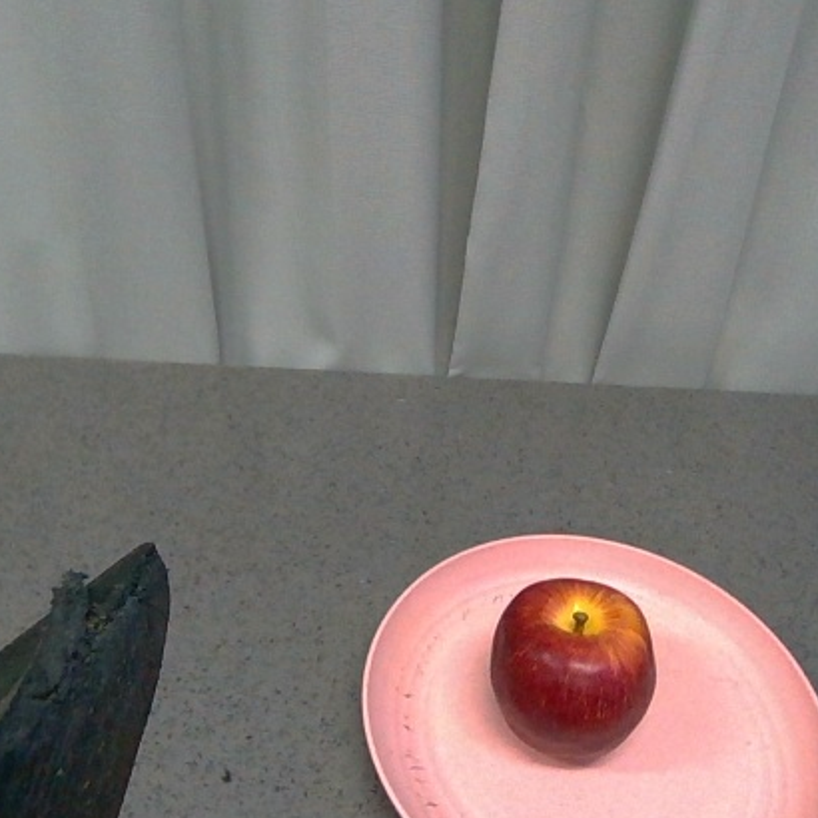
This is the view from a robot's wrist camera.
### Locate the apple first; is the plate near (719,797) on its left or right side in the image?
right

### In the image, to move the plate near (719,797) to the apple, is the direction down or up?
up

